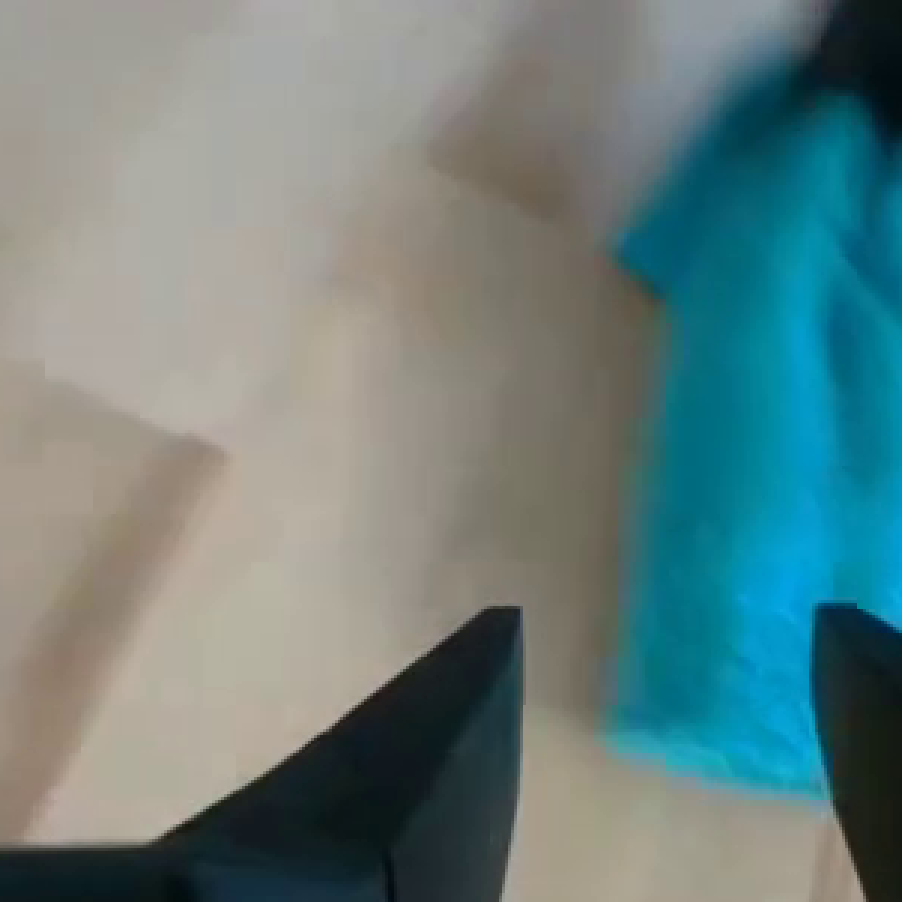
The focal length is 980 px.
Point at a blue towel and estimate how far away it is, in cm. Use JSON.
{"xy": [864, 386], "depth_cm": 17.9}
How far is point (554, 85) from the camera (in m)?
0.203
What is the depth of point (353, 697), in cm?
16.0
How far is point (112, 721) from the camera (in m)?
0.152
